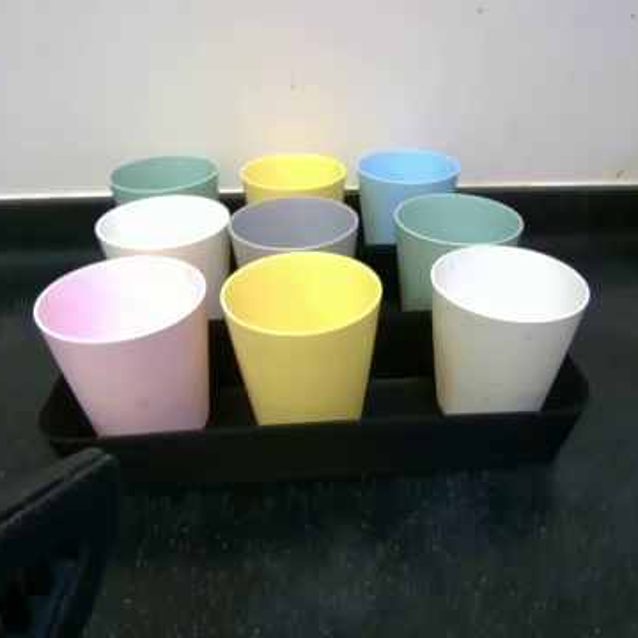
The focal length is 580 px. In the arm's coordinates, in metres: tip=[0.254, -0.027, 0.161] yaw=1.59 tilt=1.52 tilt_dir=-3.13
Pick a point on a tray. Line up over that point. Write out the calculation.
Tray: pixel (325, 445)
Going straight down, the gripper lands: below the picture
Gap right in the picture: about -0.023 m
Gap up in the picture: about 0.135 m
Picture right, in the arm's axes = (cos(yaw), sin(yaw)) = (cos(1.59), sin(1.59)) = (-0.019, 1.000)
Picture up, in the arm's axes = (-sin(yaw), cos(yaw)) = (-1.000, -0.019)
Move = gap right * picture right + gap up * picture up = -0.023 * (-0.019, 1.000) + 0.135 * (-1.000, -0.019) = (-0.135, -0.026) m
Target = tip + move = (0.254, -0.027) + (-0.135, -0.026) = (0.119, -0.053) m
Length of the move = sqrt((-0.135)^2 + (-0.026)^2) = 0.137 m
Lined up before the move (within 0.02 m)? 0.137 >= 0.02, so no
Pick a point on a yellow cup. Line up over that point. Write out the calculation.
Yellow cup: pixel (302, 334)
Going straight down, the gripper lands: below the picture
Gap right in the picture: about -0.031 m
Gap up in the picture: about 0.132 m
Picture right, in the arm's axes = (cos(yaw), sin(yaw)) = (cos(1.59), sin(1.59)) = (-0.019, 1.000)
Picture up, in the arm's axes = (-sin(yaw), cos(yaw)) = (-1.000, -0.019)
Move = gap right * picture right + gap up * picture up = -0.031 * (-0.019, 1.000) + 0.132 * (-1.000, -0.019) = (-0.131, -0.034) m
Target = tip + move = (0.254, -0.027) + (-0.131, -0.034) = (0.123, -0.061) m
Length of the move = sqrt((-0.131)^2 + (-0.034)^2) = 0.135 m
Lined up before the move (within 0.02 m)? 0.135 >= 0.02, so no
